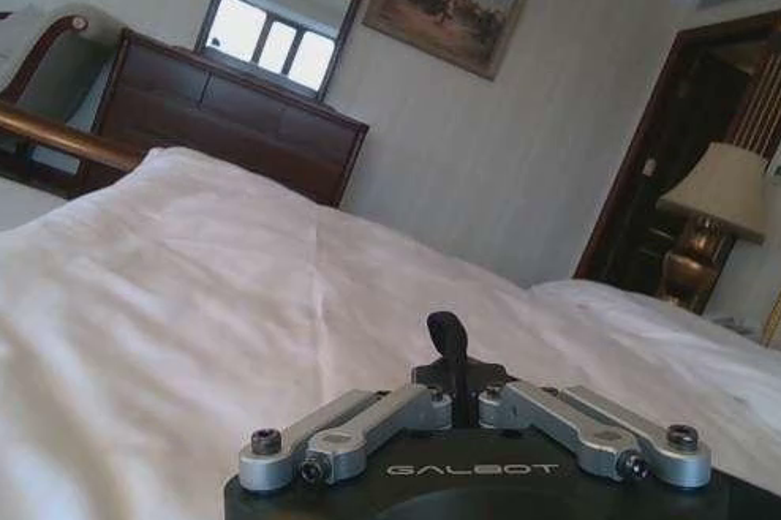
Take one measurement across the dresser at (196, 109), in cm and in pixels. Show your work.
True span: about 112.2 cm
Edges: (109, 81), (354, 162)
Span in the image = sqrt((354 - 109)^2 + (162 - 81)^2) = 258 px
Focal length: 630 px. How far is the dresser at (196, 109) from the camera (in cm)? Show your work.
Distance = focal length * true span / span in the image = 630 * 112.2 / 258 = 274.0 cm
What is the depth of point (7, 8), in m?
2.976
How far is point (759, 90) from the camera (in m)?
2.829
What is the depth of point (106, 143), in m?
1.424
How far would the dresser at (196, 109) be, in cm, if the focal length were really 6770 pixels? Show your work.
Distance = focal length * true span / span in the image = 6770 * 112.2 / 258 = 2944.2 cm
